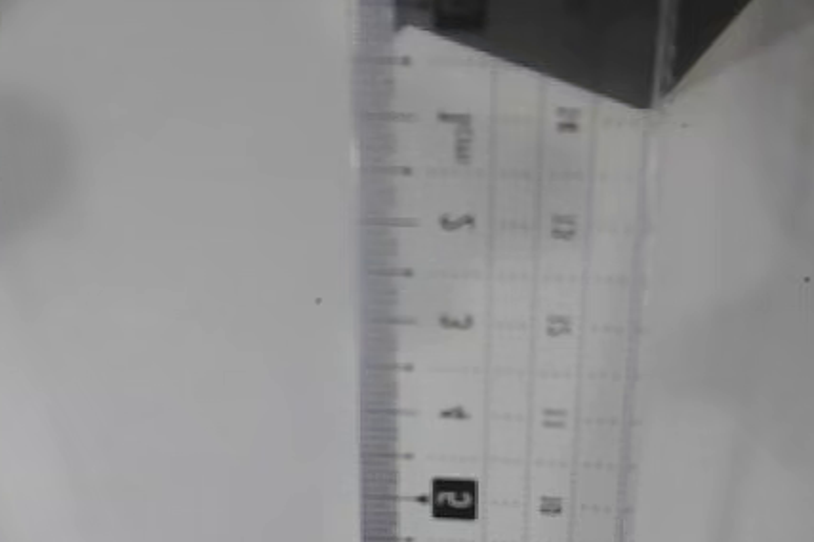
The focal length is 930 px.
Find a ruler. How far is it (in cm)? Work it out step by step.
Position in the image: (500, 176)
Edge pixels: (361, 442), (630, 442)
Size in the image = 630 - 361 = 269 px
True size ~ 3.0 cm
Depth = focal length * true size / size in the image = 930 * 3.0 / 269 = 10.4 cm
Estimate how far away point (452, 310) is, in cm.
10.0
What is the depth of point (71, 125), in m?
0.233
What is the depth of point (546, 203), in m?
0.098
